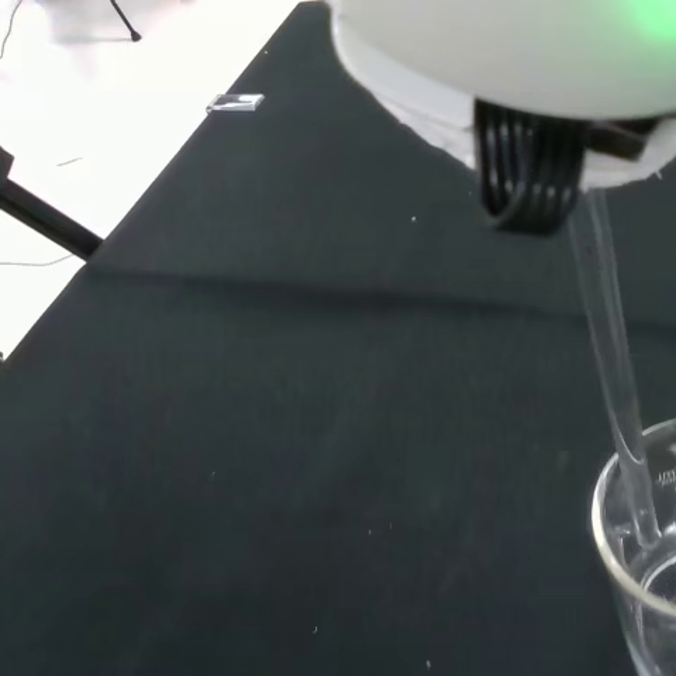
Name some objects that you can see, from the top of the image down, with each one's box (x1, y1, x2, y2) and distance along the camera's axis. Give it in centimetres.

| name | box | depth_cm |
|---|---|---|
| small clear plastic piece | [207, 93, 265, 113] | 67.7 |
| black tripod leg | [0, 180, 103, 261] | 60.1 |

